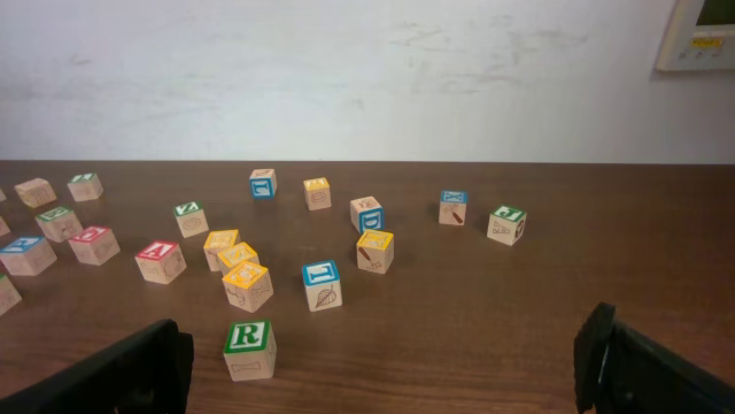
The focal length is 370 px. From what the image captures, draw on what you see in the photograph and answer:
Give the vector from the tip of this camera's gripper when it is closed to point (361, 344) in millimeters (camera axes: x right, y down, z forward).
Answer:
(-2, 78, 209)

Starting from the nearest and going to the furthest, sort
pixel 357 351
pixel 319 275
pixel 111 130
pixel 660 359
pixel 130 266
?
pixel 660 359
pixel 357 351
pixel 319 275
pixel 130 266
pixel 111 130

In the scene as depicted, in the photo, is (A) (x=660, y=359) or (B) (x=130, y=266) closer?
(A) (x=660, y=359)

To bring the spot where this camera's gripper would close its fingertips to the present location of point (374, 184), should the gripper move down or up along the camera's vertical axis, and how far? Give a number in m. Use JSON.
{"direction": "up", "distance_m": 0.066}

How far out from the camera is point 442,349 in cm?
29.7

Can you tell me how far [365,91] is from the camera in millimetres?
589

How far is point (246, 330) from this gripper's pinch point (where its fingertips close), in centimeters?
21.7

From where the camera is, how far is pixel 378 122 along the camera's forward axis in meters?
0.611

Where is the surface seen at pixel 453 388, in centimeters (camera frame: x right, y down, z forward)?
(6.4, 13.1, 26.7)

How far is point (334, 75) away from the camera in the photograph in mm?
582

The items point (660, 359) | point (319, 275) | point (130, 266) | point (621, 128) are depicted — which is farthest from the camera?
point (621, 128)

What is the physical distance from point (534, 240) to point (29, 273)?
0.555 meters

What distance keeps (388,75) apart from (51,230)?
0.493 metres

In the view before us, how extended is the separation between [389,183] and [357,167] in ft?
0.267

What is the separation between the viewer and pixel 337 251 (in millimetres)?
417

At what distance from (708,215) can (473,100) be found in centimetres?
33.3

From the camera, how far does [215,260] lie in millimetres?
383

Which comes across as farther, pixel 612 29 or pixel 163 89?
pixel 163 89

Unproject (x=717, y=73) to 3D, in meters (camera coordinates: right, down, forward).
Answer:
(0.501, -0.188, 0.525)

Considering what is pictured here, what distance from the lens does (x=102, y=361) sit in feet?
0.219

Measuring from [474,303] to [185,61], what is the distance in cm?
56.2

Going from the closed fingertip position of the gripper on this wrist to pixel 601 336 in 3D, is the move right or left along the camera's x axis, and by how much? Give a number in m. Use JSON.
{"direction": "right", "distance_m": 0.054}

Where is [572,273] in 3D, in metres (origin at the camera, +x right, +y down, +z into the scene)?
(0.209, 0.068, 0.372)

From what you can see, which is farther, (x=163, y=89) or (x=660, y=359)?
(x=163, y=89)

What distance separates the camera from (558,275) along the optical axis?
369mm

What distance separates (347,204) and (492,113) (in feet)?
0.907

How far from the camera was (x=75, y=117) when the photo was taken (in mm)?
658
